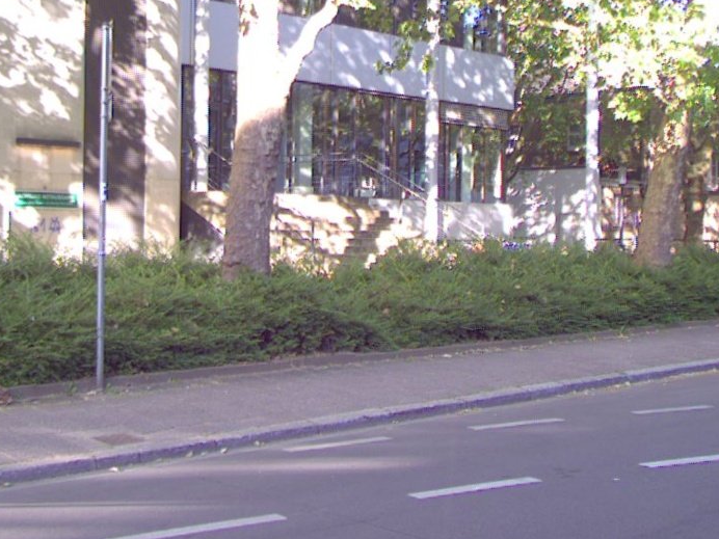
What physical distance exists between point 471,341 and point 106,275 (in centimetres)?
548

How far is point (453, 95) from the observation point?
108ft

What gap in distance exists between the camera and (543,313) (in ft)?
47.1

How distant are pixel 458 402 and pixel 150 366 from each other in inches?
115

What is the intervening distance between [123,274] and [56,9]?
336 inches

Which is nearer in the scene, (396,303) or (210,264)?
(210,264)

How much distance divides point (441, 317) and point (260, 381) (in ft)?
11.6

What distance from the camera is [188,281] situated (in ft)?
37.6

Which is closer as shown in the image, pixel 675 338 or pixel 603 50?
pixel 675 338

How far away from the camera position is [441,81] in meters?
32.6

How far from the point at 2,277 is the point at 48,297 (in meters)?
0.49

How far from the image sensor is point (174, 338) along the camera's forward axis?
32.6 ft

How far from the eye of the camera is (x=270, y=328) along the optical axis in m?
11.1

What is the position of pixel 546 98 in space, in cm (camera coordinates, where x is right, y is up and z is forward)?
(797, 719, 4586)

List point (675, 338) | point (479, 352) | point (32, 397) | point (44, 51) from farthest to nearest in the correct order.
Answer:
point (44, 51)
point (675, 338)
point (479, 352)
point (32, 397)

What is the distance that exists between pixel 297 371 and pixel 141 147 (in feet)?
31.3

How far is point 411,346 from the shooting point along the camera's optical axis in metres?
12.3

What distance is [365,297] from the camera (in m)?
13.3

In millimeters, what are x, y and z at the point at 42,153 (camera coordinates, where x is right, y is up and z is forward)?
(-5543, 1942, 17454)

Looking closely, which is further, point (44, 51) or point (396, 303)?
point (44, 51)

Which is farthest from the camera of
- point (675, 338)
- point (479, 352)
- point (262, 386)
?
point (675, 338)

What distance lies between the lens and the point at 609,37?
15656 millimetres

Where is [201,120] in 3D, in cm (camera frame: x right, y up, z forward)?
(-332, 296, 2113)
